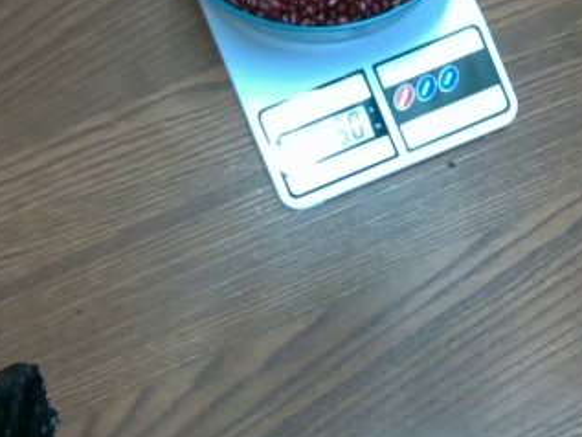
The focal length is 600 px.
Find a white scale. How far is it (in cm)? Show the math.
Pixel: (368, 103)
Opposite edges: (242, 107), (480, 10)
Size in the image = √((480 - 242)² + (107 - 10)²) = 257 px
Actual size ≈ 15.3 cm
Distance = focal length · actual size / size in the image = 600 · 15.3 / 257 = 35.7 cm
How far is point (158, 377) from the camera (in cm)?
35.1
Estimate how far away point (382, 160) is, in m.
0.353
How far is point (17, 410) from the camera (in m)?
0.087
